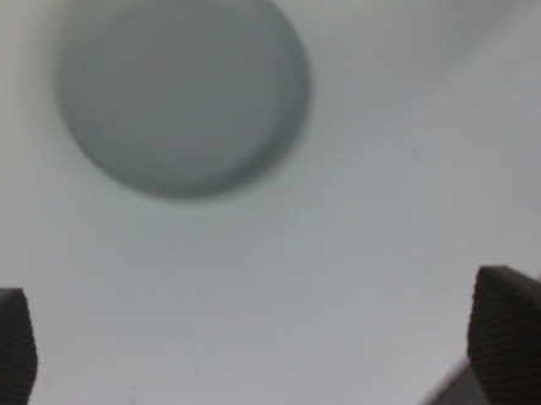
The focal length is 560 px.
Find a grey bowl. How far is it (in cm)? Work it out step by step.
Location: (182, 78)
Edges: (55, 67), (309, 95)
Size in the image = √((309 − 55)² + (95 − 67)²) = 256 px
True size ≈ 18.8 cm
Distance from the camera = focal length × true size / size in the image = 560 × 18.8 / 256 = 41.1 cm
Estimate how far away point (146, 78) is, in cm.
40.8
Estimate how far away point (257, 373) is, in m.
0.382
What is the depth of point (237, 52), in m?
0.426
